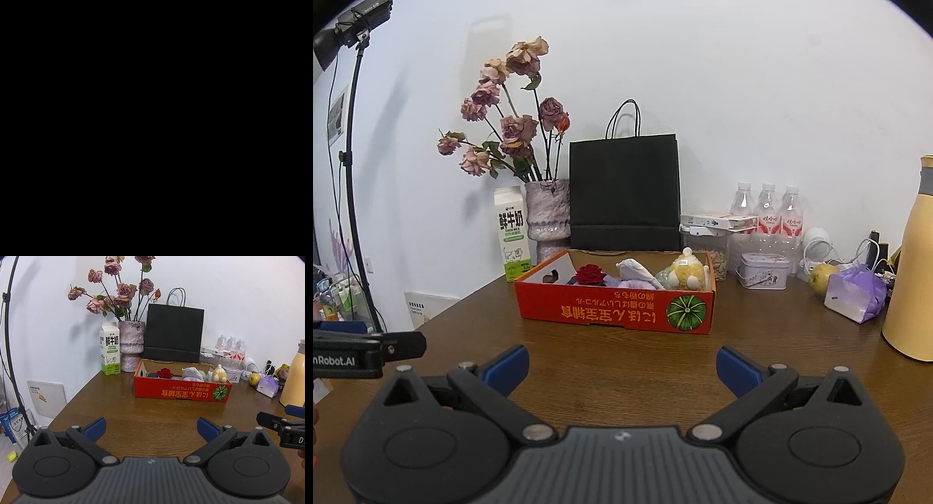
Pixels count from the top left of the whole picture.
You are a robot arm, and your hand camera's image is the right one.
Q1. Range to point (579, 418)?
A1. That's 0.27 meters.

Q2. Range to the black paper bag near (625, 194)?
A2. That's 0.61 meters.

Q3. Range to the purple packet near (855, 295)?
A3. That's 0.40 meters.

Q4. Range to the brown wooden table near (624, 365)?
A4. That's 0.36 meters.

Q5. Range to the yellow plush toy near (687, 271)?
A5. That's 0.41 meters.

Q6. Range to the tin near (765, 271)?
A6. That's 0.57 meters.

